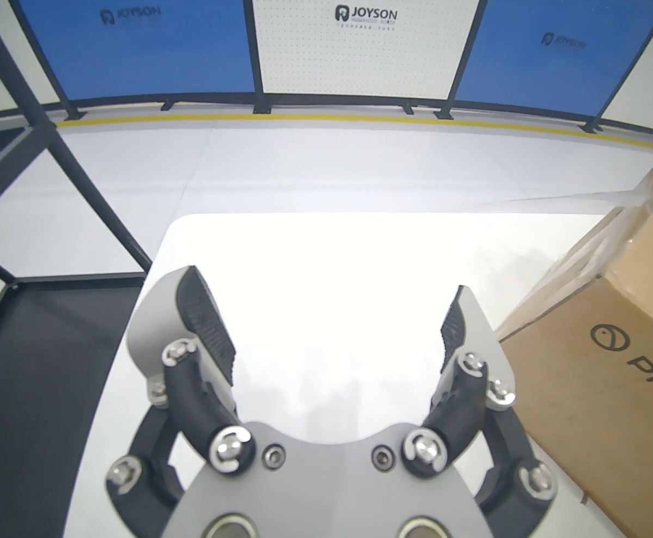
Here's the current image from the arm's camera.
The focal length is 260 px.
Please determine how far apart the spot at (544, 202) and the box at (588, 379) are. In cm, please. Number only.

185.2

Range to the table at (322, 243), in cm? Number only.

34.9

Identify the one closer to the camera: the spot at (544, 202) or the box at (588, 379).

box at (588, 379)

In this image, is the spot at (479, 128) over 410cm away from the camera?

no

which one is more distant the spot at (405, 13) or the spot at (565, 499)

spot at (405, 13)

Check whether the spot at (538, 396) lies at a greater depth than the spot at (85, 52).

no

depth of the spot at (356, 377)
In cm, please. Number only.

24.8

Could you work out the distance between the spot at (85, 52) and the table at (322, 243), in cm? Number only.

253.4

